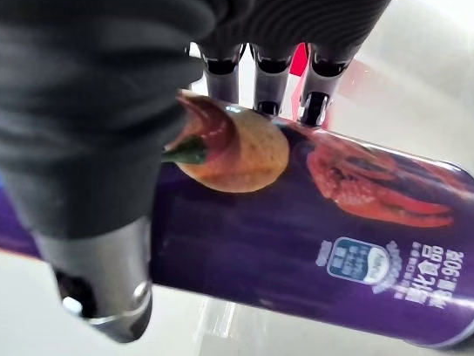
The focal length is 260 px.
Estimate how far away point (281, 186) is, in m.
0.095
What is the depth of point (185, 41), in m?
0.054
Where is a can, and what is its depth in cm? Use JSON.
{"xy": [281, 215], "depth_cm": 9.0}
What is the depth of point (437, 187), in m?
0.103
